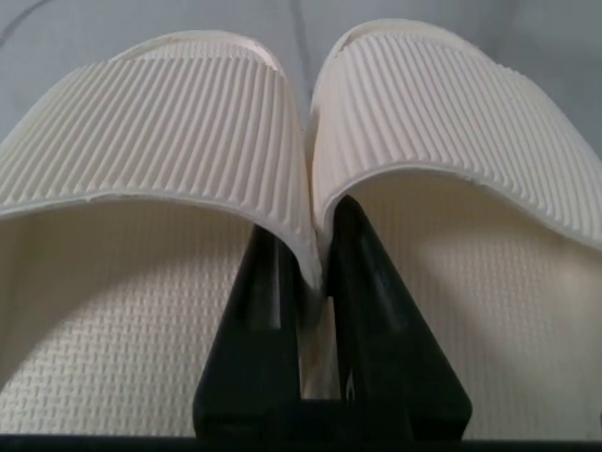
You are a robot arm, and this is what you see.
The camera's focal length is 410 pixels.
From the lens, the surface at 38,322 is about 11.2 centimetres away.
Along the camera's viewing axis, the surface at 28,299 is 11.3 centimetres out.
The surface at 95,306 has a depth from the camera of 11.0 centimetres.
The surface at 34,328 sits 11.2 centimetres from the camera.
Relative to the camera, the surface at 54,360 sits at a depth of 10.6 centimetres.
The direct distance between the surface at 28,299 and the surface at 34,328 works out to 0.9 centimetres.
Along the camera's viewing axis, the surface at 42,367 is 10.6 centimetres out.
